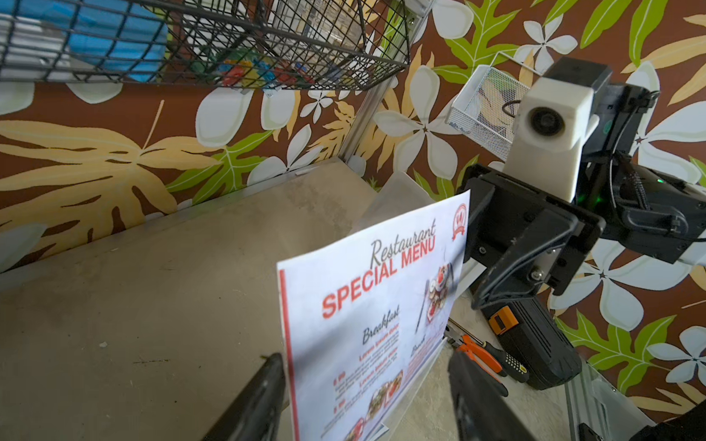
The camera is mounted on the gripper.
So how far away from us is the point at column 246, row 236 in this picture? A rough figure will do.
Roughly 47 centimetres.
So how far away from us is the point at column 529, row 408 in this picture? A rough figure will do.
Roughly 51 centimetres.
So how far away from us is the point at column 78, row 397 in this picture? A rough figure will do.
Roughly 28 centimetres.
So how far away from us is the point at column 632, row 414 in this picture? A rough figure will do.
Roughly 64 centimetres.
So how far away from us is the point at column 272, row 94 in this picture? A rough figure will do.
Roughly 46 centimetres.
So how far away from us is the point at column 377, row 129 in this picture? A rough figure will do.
Roughly 78 centimetres.
